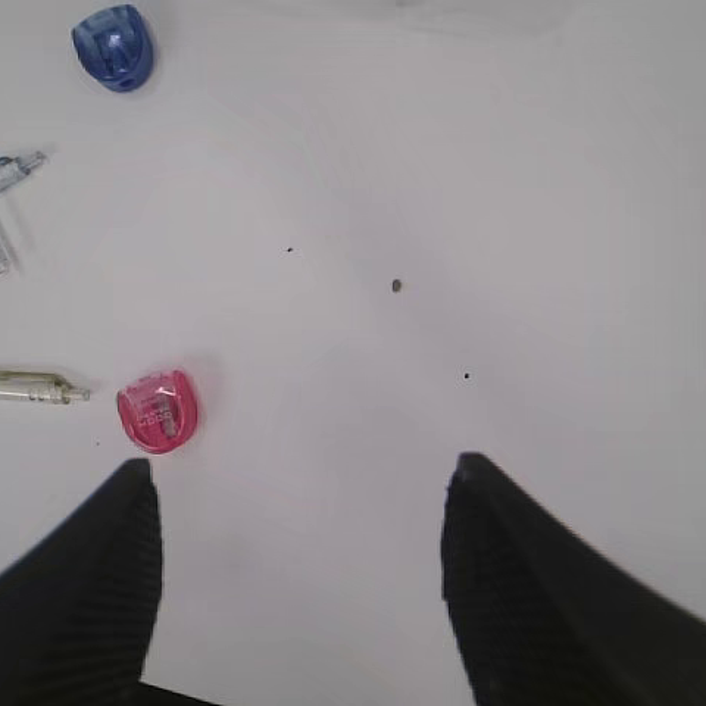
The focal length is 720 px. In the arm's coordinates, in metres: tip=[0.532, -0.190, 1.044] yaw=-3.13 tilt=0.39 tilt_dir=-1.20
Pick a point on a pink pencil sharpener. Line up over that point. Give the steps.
Pink pencil sharpener: at (156, 405)
Going straight down, the gripper lands at: (358, 343)
Offset right in the picture: about -0.103 m
Offset up in the picture: about -0.031 m
Picture right, in the arm's axes = (cos(yaw), sin(yaw)) = (cos(-3.13), sin(-3.13)) = (-1.000, -0.012)
Picture up, in the arm's axes = (-sin(yaw), cos(yaw)) = (0.012, -1.000)
Move = offset right * picture right + offset up * picture up = -0.103 * (-1.000, -0.012) + (-0.031) * (0.012, -1.000) = (0.103, 0.032) m
New position = tip + move = (0.532, -0.190) + (0.103, 0.032) = (0.635, -0.158) m
Distance to move = sqrt(0.103^2 + 0.032^2) = 0.108 m
Lined up to begin with (within 0.02 m)? 0.108 >= 0.02, so no
